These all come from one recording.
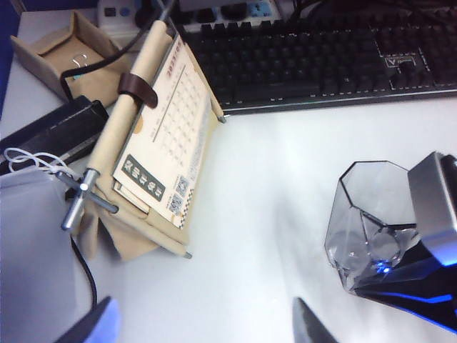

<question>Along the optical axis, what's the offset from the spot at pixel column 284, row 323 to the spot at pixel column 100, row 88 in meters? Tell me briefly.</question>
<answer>I'd say 0.102 m.</answer>
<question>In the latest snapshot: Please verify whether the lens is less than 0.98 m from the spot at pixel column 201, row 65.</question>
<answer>Yep</answer>
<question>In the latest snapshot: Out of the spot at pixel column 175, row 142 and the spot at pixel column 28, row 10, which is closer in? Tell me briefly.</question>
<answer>The spot at pixel column 175, row 142 sits closer.</answer>
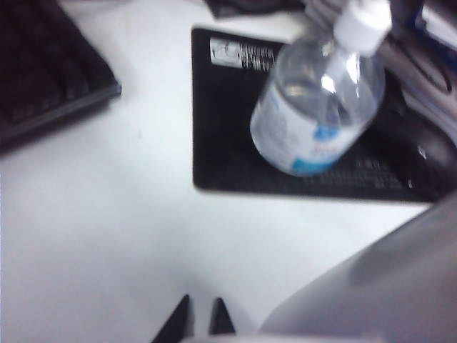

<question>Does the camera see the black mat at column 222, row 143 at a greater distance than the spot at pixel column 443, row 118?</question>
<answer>Nope</answer>
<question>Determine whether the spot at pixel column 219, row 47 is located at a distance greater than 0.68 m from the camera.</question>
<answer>Nope</answer>
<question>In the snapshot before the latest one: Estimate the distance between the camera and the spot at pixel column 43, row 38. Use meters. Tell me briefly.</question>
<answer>About 0.469 m.</answer>
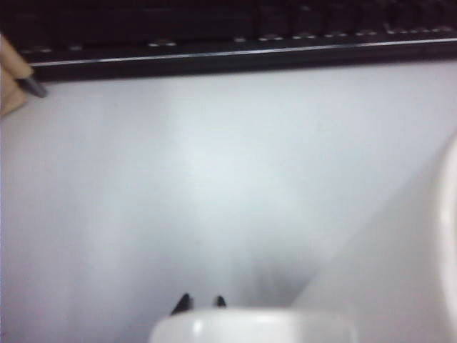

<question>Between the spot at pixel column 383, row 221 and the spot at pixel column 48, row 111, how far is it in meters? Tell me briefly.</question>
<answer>Straight line: 0.200 m.</answer>
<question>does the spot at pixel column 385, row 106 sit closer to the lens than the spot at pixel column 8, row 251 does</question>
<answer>Nope</answer>
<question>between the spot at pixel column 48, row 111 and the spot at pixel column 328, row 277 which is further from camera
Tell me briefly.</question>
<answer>That would be the spot at pixel column 48, row 111.</answer>
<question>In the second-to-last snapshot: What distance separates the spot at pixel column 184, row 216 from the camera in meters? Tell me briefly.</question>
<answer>Depth: 0.236 m.</answer>
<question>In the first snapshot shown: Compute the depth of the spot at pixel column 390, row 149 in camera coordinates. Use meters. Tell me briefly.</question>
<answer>0.437 m, roughly.</answer>
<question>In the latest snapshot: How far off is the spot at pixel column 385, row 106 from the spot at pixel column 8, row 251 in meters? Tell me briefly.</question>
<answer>Looks like 0.237 m.</answer>
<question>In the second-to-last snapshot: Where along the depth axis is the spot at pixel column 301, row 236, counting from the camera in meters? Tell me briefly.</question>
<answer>0.252 m, roughly.</answer>
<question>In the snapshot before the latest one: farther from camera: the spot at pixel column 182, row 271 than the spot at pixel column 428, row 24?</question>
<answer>Nope</answer>
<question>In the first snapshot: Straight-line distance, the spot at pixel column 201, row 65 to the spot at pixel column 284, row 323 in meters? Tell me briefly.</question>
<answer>I get 0.333 m.</answer>
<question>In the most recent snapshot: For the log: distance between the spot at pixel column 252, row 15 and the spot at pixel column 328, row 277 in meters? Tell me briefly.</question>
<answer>About 0.164 m apart.</answer>
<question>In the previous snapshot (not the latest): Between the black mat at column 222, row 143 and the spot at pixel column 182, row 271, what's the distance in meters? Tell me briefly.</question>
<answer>Around 0.115 m, point to point.</answer>
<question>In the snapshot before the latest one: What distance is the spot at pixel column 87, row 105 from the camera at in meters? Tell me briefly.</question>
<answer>It's about 0.236 m away.</answer>
